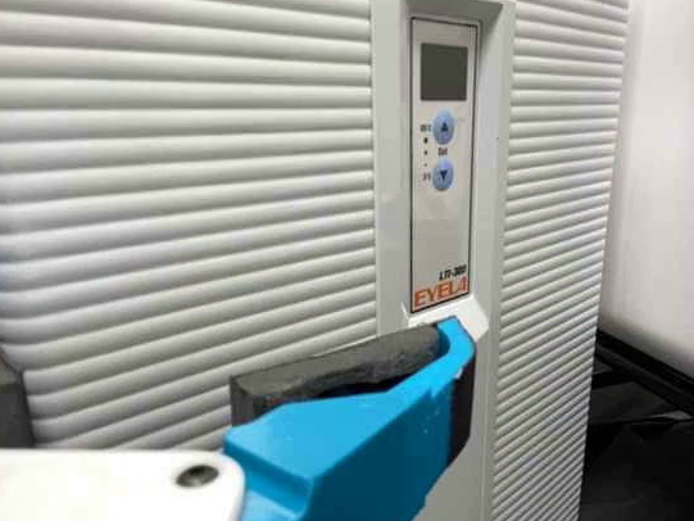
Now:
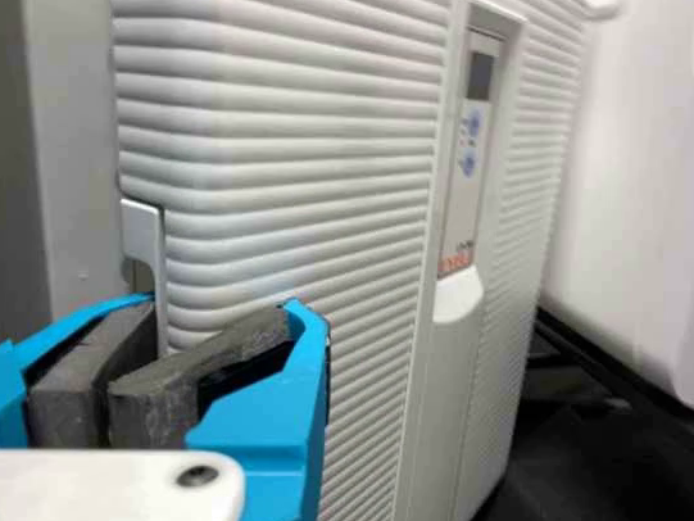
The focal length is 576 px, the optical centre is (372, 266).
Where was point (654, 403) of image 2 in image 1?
out of view
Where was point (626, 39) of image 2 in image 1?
[678, 6]
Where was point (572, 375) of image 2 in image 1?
[624, 391]
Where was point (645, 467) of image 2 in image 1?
out of view
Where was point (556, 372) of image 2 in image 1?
[606, 390]
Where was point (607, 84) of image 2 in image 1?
[658, 61]
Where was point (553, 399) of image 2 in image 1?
[608, 421]
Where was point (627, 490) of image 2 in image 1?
out of view
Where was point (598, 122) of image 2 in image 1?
[651, 107]
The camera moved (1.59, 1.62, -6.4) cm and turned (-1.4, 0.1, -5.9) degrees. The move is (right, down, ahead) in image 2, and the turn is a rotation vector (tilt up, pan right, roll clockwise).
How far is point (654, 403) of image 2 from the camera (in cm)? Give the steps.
Same point in image 1: out of view, so can't triangulate
Estimated depth ≈ 39.8 cm
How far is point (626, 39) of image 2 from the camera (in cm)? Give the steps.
Same point in image 1: (678, 6)
Lens distortion: small
With the camera's turn undone = (678, 6) rotated by (1.4, -0.1, 5.9) degrees = (706, 22)
Parallax in x = 706 − 626 = 80 px
Pixels from centre = 706 − 372 = 334 px
Depth = (focal length × move right − pixels from centre × move ahead) ÷ parallax = (576 × 1.59 − 334 × (-6.4)) ÷ 80 = (915.84 − (-2137.6)) ÷ 80 = 3053.44 ÷ 80 = 38.2 cm
